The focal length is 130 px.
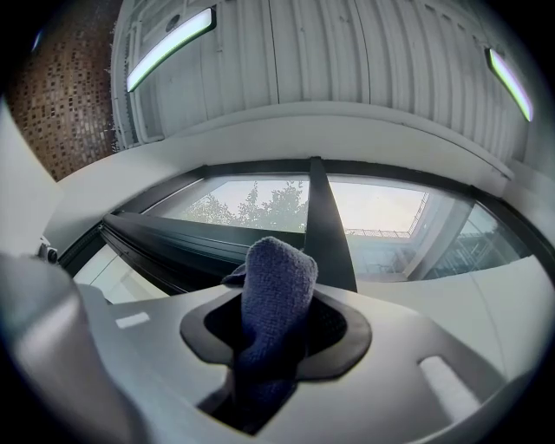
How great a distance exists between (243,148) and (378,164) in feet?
3.28

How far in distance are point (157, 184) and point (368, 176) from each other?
54.68 inches

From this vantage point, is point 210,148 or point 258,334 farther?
point 210,148

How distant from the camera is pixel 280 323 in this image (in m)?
0.06

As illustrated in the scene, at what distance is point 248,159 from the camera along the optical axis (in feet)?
3.13

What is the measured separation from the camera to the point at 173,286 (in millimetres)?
142

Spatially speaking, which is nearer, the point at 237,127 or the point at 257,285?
the point at 257,285

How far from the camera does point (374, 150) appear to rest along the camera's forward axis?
0.71 metres

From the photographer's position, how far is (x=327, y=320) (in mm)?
62

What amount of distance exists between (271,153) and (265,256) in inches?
38.05

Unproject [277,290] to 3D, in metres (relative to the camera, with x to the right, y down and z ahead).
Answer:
(0.000, 0.038, 0.064)

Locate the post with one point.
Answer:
[325, 218]

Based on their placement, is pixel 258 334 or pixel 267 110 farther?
pixel 267 110

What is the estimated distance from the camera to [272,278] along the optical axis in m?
0.07

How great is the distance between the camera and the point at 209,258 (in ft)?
0.49

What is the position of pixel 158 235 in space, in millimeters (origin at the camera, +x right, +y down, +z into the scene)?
(-216, 29, 188)

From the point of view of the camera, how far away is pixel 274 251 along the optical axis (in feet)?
0.23

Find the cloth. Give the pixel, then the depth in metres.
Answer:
(277, 277), 0.065 metres

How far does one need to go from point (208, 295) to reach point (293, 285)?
0.05m
